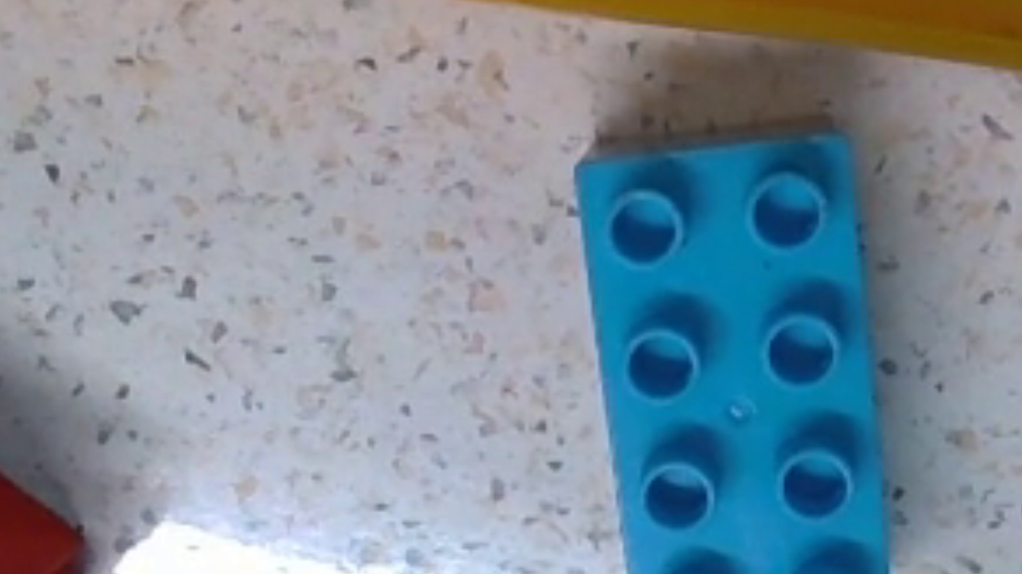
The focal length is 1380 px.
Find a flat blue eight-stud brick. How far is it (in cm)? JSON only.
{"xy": [733, 397], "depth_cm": 16.2}
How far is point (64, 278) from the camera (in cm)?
19.0
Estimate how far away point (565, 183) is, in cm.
17.9
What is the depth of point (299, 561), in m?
0.194
